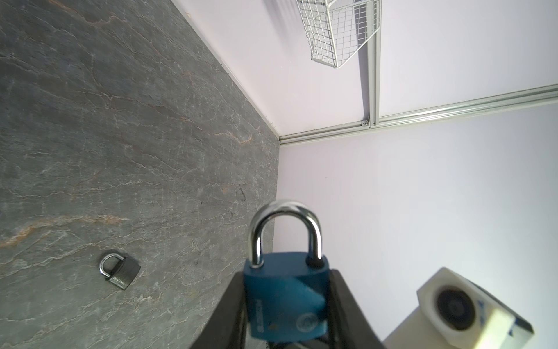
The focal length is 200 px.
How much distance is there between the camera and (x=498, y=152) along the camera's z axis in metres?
0.607

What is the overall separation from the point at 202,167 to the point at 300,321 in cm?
41.8

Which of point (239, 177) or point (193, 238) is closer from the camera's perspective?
point (193, 238)

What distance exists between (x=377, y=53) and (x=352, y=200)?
0.441m

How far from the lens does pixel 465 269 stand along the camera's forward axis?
55.5cm

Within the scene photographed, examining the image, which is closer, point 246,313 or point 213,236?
point 246,313

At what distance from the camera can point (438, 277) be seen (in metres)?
0.126

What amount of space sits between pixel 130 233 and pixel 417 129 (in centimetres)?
86.6

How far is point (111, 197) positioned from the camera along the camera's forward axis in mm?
276

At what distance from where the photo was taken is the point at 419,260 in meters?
0.598

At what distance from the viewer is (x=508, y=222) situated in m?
0.551

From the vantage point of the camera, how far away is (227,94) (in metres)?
0.546

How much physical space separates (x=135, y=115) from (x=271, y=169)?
1.609ft

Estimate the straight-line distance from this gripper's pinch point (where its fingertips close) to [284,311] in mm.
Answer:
19

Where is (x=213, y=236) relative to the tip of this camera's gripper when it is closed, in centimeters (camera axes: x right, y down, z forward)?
(-15.7, 8.8, 35.4)

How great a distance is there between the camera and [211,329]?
5.6 centimetres

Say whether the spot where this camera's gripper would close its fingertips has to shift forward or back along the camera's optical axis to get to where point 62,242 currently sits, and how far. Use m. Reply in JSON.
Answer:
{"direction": "forward", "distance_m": 0.135}

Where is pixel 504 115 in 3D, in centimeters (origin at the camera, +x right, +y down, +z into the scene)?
(71.4, -17.0, 63.1)

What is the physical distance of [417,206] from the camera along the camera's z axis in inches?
25.34

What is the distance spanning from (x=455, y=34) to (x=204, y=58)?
603mm

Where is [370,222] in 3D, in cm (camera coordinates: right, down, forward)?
(30.5, 16.2, 67.8)

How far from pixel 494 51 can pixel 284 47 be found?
1.752 feet

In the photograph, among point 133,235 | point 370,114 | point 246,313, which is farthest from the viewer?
point 370,114

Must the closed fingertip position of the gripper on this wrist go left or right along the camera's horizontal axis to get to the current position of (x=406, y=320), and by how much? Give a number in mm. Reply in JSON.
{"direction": "right", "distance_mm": 90}

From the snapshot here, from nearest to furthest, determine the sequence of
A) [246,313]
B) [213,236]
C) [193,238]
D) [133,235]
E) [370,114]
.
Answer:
[246,313] < [133,235] < [193,238] < [213,236] < [370,114]

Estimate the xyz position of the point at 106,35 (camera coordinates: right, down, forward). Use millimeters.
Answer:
(-259, -186, 287)

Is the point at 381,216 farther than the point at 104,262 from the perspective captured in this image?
Yes
